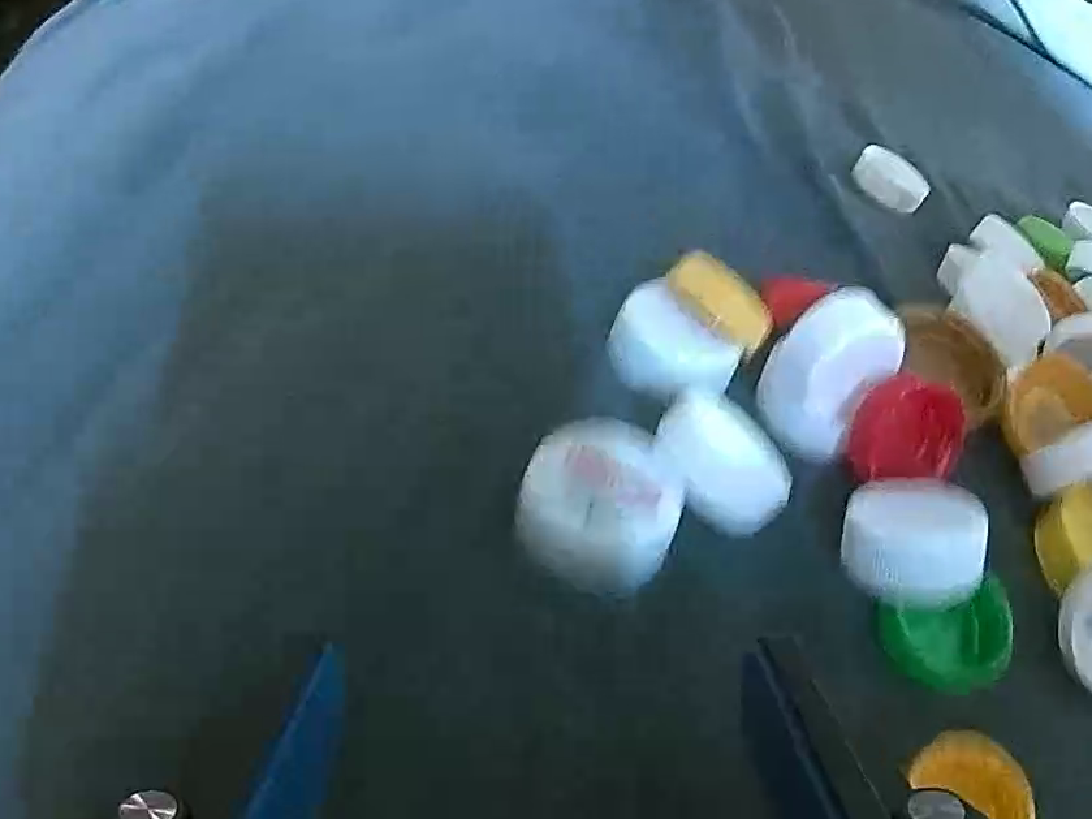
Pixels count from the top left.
- How far does the white cap at (738, 483) extend at its longest? Say it as you would aloud.
- three centimetres
- Determine whether the green cap at (955, 649) or the grey bedcover at (210, 349) is closer to the camera.
- the green cap
- So how far away from us is the red cap at (911, 425) in this picture? Say it as you would aloud.
- sixteen centimetres
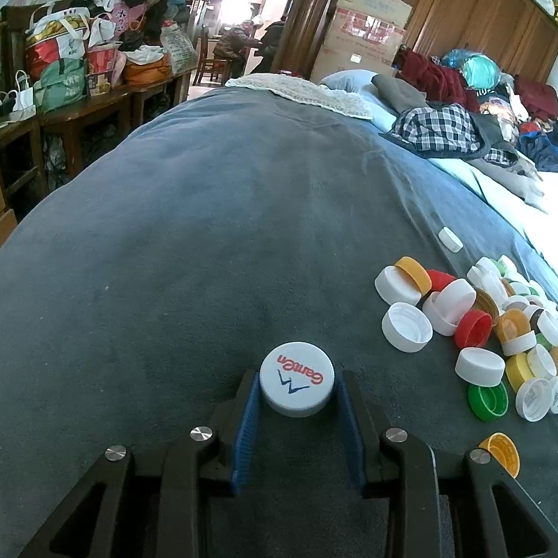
- Determine whether the grey bedcover at (241, 226) or the white cap at (296, 376) is closer to the camera.
- the white cap
- So how far away from us is the red cap at (474, 330) in this picture? Say it as you would aloud.
- sixteen centimetres
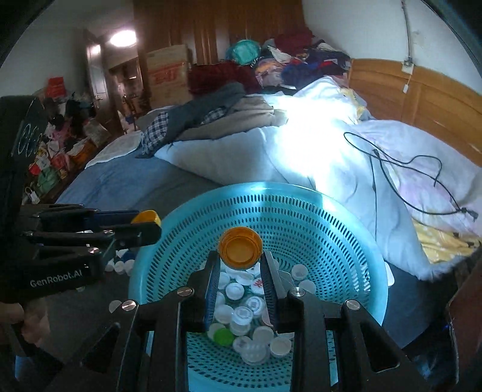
- Determine whether the perforated teal plastic basket at (302, 225) or the green cap at (223, 336) is closer to the camera.
- the green cap
- So how far away from us is the white cap at (235, 292) in this picture? Say it as you would aloud.
- twenty-nine centimetres
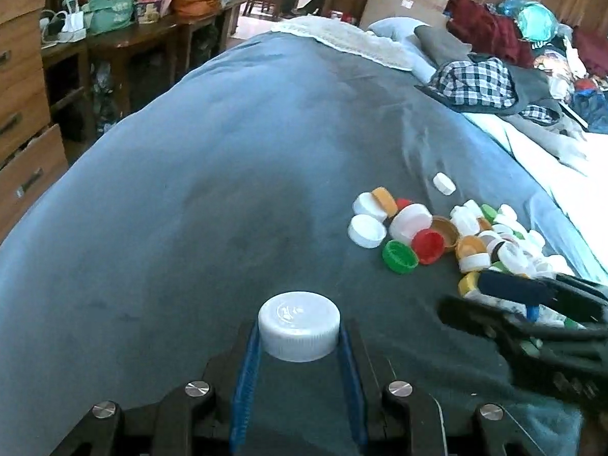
- Determine whether the grey bedspread at (213, 202) or the white bottle cap at (298, 323) is closer to the camera.
- the white bottle cap
- So how far away from us is the green cap at (397, 254) in this picture? Say it as you would aloud.
- twenty-four centimetres
